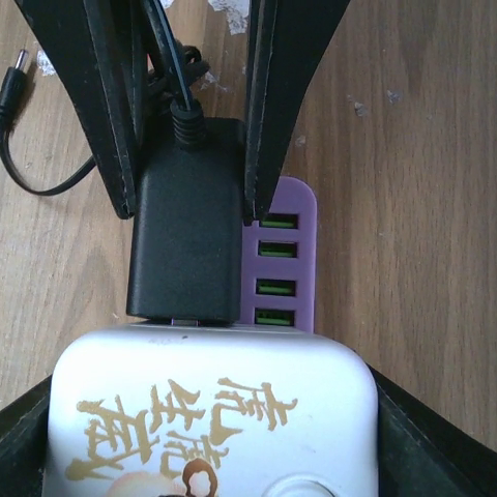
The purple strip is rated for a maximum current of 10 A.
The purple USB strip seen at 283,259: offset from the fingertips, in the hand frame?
right: 2.4 centimeters, up: 1.1 centimeters, forward: 4.4 centimeters
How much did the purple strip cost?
I can't tell its price from what I see.
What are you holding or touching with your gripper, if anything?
A black power adapter.
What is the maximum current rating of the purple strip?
The purple strip is rated for a maximum of 10 A.
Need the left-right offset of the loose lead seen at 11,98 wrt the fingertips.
left: 8.4 centimeters
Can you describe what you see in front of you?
I see a brown wood-grain surface with a purple strip that has a column of green USB ports, and a black power adapter beside the ports, between my black jaws. A black cable with a barrel plug lies to the left, and a white rounded part with gold characters fills the bottom of the view.
